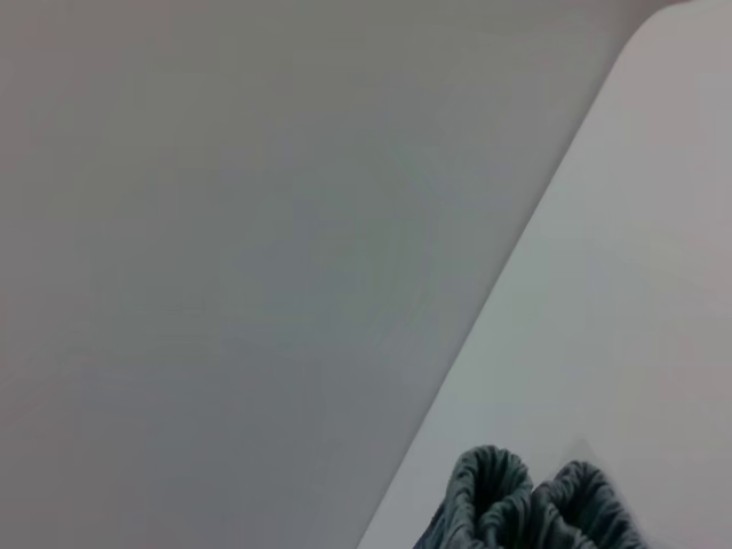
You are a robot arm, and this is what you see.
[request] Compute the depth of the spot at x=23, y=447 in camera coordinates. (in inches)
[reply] About 15.1 in from the camera.
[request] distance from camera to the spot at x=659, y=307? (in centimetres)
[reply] 27.6 cm or so.
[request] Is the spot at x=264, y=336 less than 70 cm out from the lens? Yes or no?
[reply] yes
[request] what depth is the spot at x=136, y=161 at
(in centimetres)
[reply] I'd estimate 35.3 cm.
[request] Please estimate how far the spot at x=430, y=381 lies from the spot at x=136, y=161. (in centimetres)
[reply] 21.8 cm
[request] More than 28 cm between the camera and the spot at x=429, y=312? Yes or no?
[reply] yes
